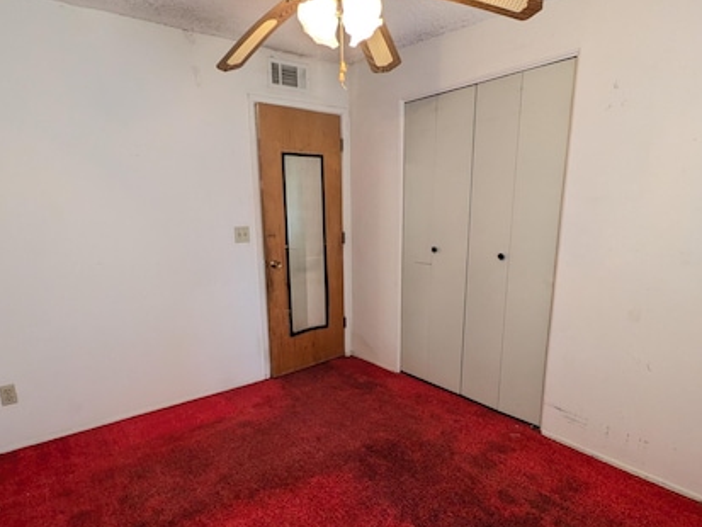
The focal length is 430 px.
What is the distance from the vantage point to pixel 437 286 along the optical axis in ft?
9.92

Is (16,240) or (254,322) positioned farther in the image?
(254,322)

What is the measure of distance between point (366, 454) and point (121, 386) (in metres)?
1.57

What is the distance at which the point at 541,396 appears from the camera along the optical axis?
2.48 m

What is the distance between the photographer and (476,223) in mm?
2736

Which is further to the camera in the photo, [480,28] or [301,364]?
[301,364]

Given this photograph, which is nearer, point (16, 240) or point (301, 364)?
point (16, 240)

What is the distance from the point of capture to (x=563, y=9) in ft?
7.37

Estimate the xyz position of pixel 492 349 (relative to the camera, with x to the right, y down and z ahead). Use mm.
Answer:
(897, 568, 2730)

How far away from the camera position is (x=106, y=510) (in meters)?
1.78

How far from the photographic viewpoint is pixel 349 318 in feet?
12.1

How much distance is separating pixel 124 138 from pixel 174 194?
395 mm

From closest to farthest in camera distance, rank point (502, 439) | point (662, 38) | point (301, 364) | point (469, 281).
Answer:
point (662, 38), point (502, 439), point (469, 281), point (301, 364)

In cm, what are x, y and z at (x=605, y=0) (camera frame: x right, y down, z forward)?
(115, -117, 212)

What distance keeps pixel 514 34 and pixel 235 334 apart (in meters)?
2.48

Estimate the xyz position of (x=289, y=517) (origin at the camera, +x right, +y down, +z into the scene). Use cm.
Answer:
(-27, 111, 174)

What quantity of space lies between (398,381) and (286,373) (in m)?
0.88

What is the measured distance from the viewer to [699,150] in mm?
1873

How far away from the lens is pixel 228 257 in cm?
293

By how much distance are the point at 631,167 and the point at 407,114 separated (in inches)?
58.6

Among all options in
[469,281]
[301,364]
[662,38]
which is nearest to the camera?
[662,38]

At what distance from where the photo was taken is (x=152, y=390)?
2.67 metres

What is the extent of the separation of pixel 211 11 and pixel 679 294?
2.68 meters
